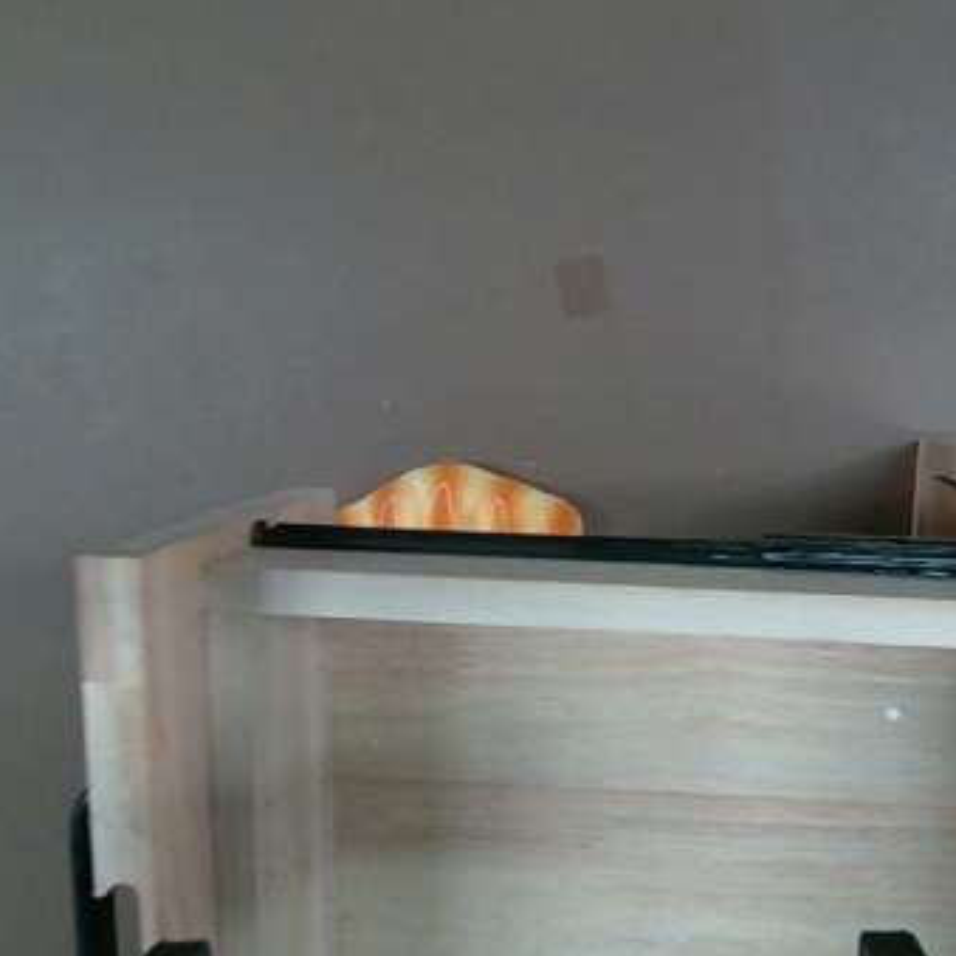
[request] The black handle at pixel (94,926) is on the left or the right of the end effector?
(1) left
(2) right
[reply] (1)
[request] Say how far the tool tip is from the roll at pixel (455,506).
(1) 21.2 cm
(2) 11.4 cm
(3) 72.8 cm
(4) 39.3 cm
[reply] (4)
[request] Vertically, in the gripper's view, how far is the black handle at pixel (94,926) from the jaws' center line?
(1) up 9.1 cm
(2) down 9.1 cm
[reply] (2)
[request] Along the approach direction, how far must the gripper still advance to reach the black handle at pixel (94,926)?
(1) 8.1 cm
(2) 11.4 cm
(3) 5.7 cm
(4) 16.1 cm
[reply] (4)
